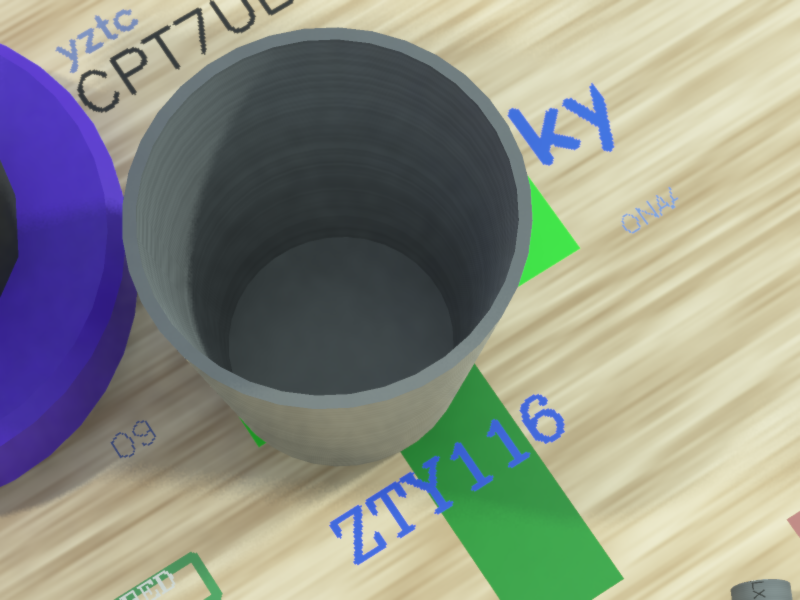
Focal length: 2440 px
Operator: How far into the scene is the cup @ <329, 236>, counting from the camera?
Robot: 617 millimetres
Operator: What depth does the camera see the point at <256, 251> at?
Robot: 606 millimetres
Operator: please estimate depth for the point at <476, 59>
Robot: 638 millimetres
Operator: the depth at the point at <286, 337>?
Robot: 608 millimetres
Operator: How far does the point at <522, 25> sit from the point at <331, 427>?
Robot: 152 millimetres
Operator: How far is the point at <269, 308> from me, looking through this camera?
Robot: 611 millimetres
